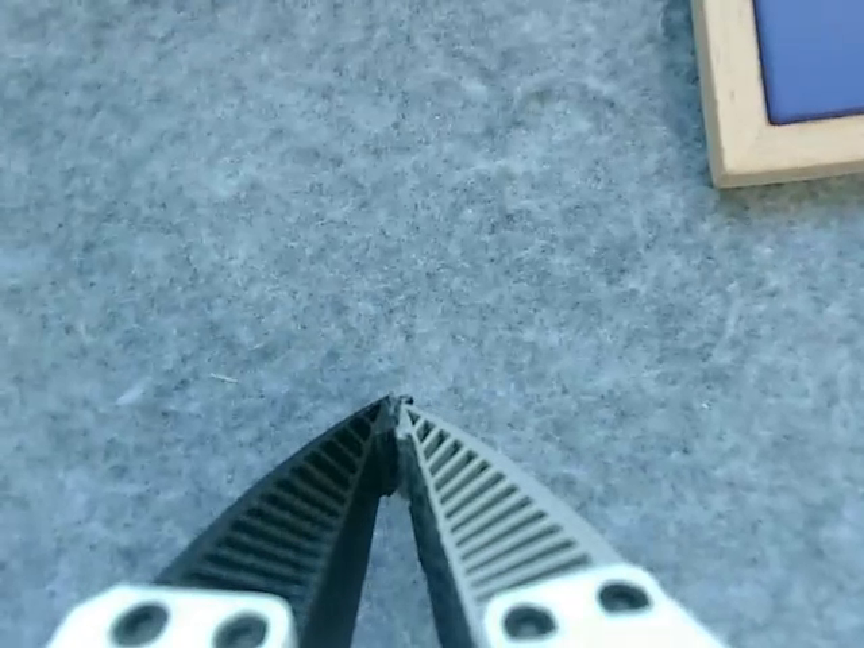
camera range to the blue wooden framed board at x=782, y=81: 5 inches
